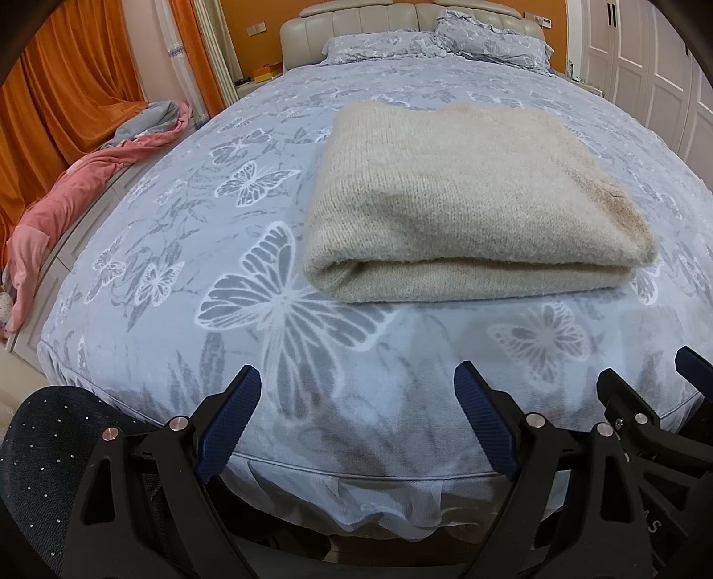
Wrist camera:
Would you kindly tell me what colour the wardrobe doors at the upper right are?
The wardrobe doors are white.
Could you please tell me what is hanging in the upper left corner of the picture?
An orange curtain
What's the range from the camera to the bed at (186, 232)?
Estimated at 26.1cm.
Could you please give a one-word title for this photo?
Bedroom
